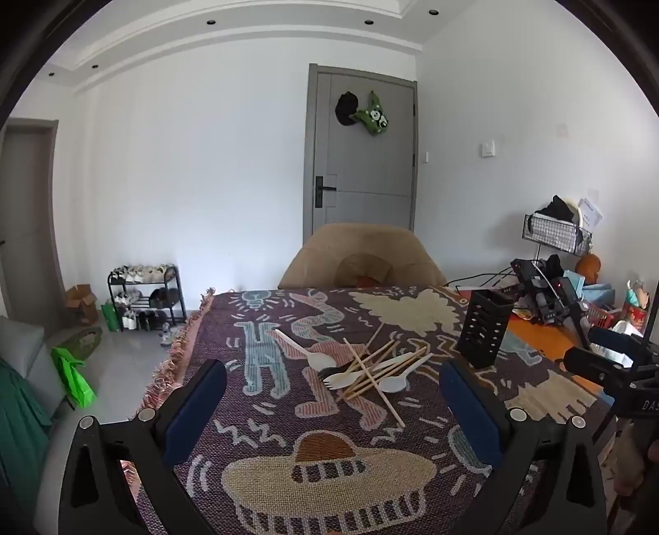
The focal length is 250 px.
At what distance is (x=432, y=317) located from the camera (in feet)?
1.833

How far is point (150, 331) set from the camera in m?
1.647

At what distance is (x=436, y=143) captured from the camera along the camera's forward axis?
4.813 ft

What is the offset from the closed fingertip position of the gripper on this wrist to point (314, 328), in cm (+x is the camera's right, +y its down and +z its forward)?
(-3.4, 5.1, 37.8)

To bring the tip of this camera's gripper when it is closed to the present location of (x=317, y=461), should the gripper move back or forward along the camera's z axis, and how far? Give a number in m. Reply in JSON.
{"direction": "forward", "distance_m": 0.099}

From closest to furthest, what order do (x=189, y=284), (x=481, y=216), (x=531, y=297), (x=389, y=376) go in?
(x=389, y=376)
(x=531, y=297)
(x=481, y=216)
(x=189, y=284)

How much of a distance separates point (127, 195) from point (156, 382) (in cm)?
198.5

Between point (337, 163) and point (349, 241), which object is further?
point (337, 163)

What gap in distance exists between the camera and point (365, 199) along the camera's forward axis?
72.12 inches

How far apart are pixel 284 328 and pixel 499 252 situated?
109.7cm

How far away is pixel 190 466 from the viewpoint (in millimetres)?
196

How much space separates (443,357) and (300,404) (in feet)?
0.873

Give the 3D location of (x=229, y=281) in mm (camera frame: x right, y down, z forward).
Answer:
(-802, -40, 1878)

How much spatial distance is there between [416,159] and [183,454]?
214.1 cm

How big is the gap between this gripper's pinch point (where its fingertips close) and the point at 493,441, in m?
0.091

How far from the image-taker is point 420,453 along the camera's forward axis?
0.774 ft

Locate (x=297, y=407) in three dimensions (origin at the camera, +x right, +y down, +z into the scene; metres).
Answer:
(-0.045, 0.160, 0.308)

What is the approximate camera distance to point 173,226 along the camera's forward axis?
1638 mm

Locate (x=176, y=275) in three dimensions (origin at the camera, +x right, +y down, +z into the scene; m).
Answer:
(-1.219, -0.085, 1.729)

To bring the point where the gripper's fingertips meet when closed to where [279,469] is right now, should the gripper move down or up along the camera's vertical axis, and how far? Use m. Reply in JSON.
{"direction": "down", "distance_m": 0.161}

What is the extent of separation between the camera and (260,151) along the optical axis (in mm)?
1572

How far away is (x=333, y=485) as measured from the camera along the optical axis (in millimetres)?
201

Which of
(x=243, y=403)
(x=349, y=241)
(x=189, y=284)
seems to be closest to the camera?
(x=243, y=403)

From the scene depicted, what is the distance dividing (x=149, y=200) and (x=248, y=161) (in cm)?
85.6

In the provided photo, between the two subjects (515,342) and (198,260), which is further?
(198,260)

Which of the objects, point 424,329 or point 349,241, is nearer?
point 424,329

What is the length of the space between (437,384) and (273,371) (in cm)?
25.7
